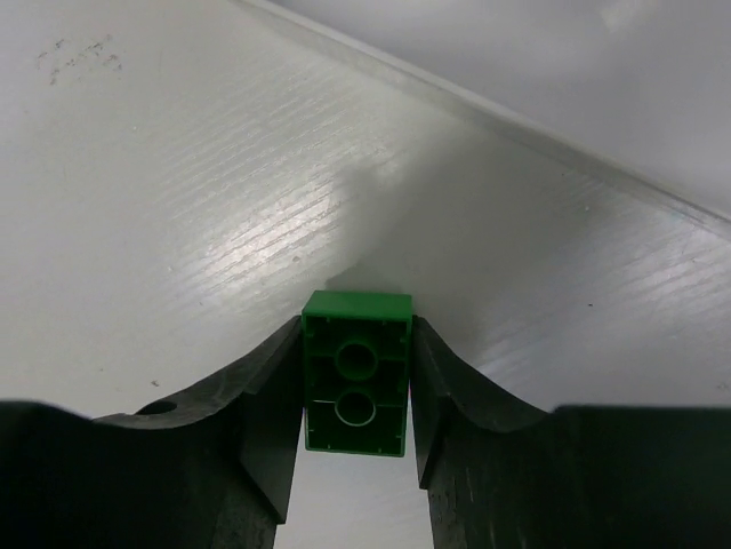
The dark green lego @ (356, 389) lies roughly 1 inch from the fingertips.
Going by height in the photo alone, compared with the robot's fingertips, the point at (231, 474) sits lower.
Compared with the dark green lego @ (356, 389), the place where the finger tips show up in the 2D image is higher.
